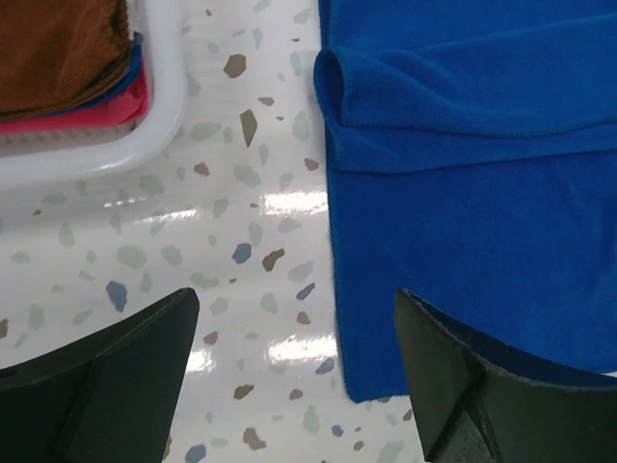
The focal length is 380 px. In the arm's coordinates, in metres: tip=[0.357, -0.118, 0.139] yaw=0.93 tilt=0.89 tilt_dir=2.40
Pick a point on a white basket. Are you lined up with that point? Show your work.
White basket: pixel (35, 158)
Spot straight below the gripper: (278, 276)
Offset right in the picture ≈ -0.107 m
Offset up in the picture ≈ 0.055 m
Picture right, in the arm's axes = (cos(yaw), sin(yaw)) = (cos(0.93), sin(0.93)) = (0.598, 0.802)
Picture up, in the arm's axes = (-sin(yaw), cos(yaw)) = (-0.802, 0.598)
Move = offset right × picture right + offset up × picture up = -0.107 × (0.598, 0.802) + 0.055 × (-0.802, 0.598) = (-0.108, -0.053) m
New position = tip + move = (0.357, -0.118) + (-0.108, -0.053) = (0.249, -0.171) m
Distance to move = √((-0.108)² + (-0.053)²) = 0.120 m
Lined up (within 0.02 m)? 0.120 ≥ 0.02, so no
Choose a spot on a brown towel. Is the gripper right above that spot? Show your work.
Brown towel: pixel (65, 48)
Spot straight below the gripper: (278, 276)
Offset right in the picture ≈ -0.120 m
Offset up in the picture ≈ 0.126 m
Picture right, in the arm's axes = (cos(yaw), sin(yaw)) = (cos(0.93), sin(0.93)) = (0.598, 0.802)
Picture up, in the arm's axes = (-sin(yaw), cos(yaw)) = (-0.802, 0.598)
Move = offset right × picture right + offset up × picture up = -0.120 × (0.598, 0.802) + 0.126 × (-0.802, 0.598) = (-0.173, -0.021) m
New position = tip + move = (0.357, -0.118) + (-0.173, -0.021) = (0.184, -0.139) m
Distance to move = √((-0.173)² + (-0.021)²) = 0.174 m
Lined up (within 0.02 m)? 0.174 ≥ 0.02, so no
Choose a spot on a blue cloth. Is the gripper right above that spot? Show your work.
Blue cloth: pixel (469, 113)
Spot straight below the gripper: (278, 276)
Offset right in the picture ≈ 0.137 m
Offset up in the picture ≈ 0.121 m
Picture right, in the arm's axes = (cos(yaw), sin(yaw)) = (cos(0.93), sin(0.93)) = (0.598, 0.802)
Picture up, in the arm's axes = (-sin(yaw), cos(yaw)) = (-0.802, 0.598)
Move = offset right × picture right + offset up × picture up = 0.137 × (0.598, 0.802) + 0.121 × (-0.802, 0.598) = (-0.015, 0.182) m
New position = tip + move = (0.357, -0.118) + (-0.015, 0.182) = (0.342, 0.064) m
Distance to move = √((-0.015)² + 0.182²) = 0.183 m
Lined up (within 0.02 m)? 0.183 ≥ 0.02, so no
